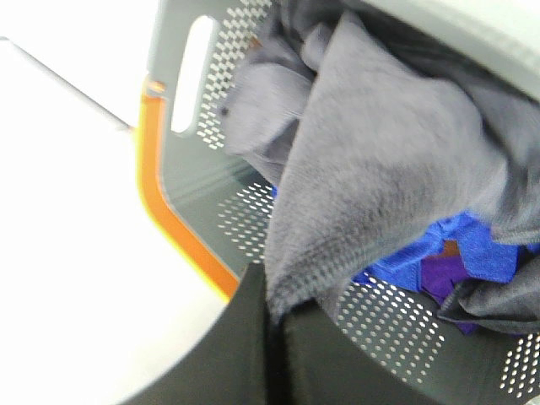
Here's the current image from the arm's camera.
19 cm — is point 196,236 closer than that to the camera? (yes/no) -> No.
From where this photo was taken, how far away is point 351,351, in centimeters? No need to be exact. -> Approximately 7 cm.
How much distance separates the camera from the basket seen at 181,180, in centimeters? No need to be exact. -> It's 42 cm away.
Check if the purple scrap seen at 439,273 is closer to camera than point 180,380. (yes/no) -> No.
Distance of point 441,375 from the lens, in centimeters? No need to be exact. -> Point 441,375 sits about 38 cm away.
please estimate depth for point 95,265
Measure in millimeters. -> Roughly 542 mm.
